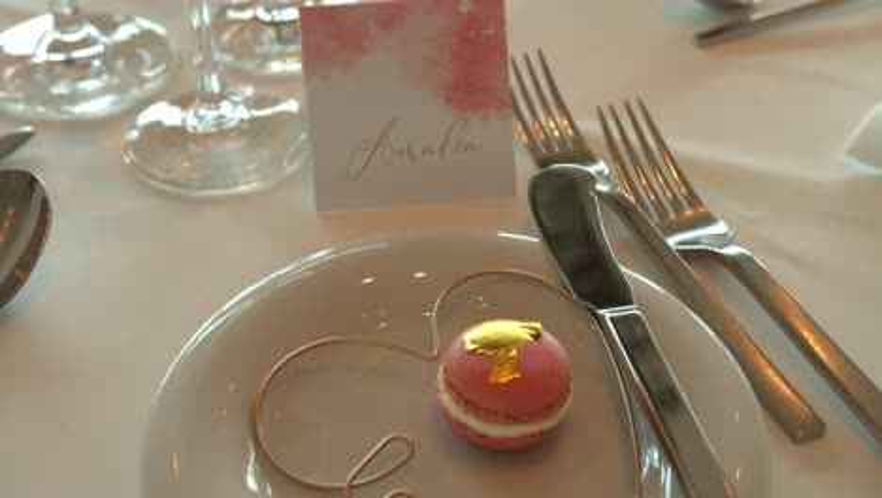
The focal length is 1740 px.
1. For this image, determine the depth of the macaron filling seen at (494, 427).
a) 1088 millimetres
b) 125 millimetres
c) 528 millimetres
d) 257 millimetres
c)
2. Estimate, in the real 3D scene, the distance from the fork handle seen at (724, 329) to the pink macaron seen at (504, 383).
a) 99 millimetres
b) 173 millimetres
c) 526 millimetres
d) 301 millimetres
a)
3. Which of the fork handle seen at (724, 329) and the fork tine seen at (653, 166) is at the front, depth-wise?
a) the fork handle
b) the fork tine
a)
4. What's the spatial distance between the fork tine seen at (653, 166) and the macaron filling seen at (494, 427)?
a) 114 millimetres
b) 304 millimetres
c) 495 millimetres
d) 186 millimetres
d)
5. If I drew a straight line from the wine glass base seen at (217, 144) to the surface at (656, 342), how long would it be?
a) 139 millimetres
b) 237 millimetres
b)
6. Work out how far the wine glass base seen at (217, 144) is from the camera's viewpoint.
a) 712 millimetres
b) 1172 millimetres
a)
